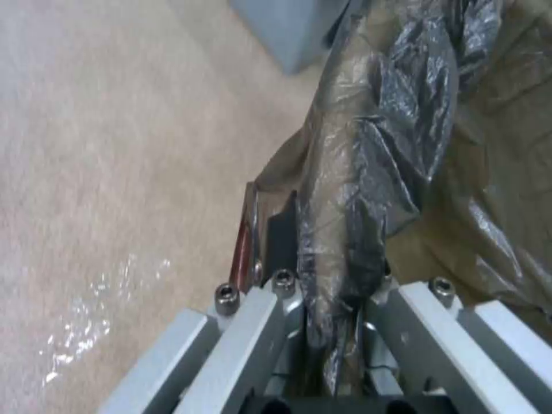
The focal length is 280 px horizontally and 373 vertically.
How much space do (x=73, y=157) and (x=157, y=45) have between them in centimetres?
18.7

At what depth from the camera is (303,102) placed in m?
0.502

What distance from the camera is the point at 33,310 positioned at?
0.272 metres

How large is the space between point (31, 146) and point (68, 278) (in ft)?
0.430

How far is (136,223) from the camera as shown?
0.336 metres

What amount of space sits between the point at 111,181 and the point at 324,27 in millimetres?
342

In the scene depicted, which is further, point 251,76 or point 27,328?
point 251,76

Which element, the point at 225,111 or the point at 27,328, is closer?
the point at 27,328

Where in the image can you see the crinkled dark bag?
(368,167)

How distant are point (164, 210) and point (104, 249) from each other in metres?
0.073

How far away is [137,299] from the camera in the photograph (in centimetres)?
30.5

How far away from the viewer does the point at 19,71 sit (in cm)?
34.9

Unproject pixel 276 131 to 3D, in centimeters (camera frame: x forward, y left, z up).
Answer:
(45.8, -0.2, 9.7)

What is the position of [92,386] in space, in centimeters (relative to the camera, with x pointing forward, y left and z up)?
(26.7, 17.4, -12.6)

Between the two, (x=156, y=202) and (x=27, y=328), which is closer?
(x=27, y=328)

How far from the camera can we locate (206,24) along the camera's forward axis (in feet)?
1.593

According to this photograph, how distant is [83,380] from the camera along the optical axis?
10.49 inches

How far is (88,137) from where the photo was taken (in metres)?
0.351
